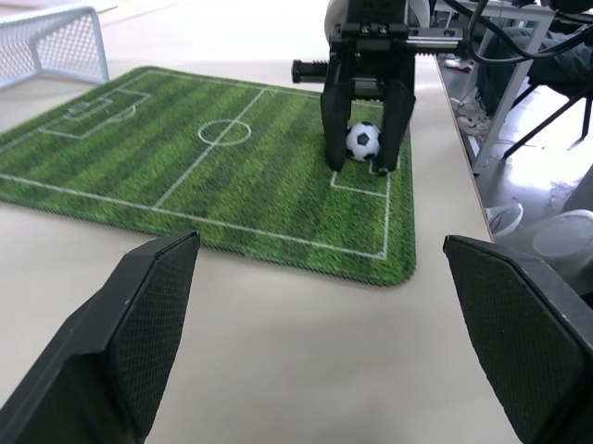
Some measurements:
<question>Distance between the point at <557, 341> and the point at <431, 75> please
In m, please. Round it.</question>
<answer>Straight line: 0.37 m.</answer>
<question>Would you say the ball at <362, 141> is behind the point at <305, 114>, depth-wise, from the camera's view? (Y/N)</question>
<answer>N</answer>
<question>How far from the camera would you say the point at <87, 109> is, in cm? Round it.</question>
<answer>Depth: 25 cm.</answer>
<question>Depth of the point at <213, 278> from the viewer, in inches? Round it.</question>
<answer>Estimated at 6 in.</answer>
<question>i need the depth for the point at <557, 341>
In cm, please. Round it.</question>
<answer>It's roughly 6 cm from the lens.</answer>
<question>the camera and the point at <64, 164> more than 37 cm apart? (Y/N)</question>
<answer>N</answer>
